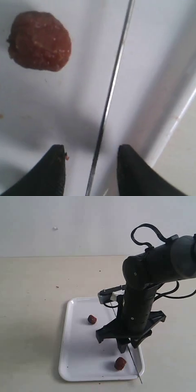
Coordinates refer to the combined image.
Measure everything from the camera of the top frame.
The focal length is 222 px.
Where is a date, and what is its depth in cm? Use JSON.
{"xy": [40, 40], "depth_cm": 8.5}
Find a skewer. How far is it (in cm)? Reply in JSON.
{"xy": [111, 85], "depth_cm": 12.0}
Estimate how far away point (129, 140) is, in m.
0.130
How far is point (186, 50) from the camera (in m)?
0.110
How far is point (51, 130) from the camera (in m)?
0.131
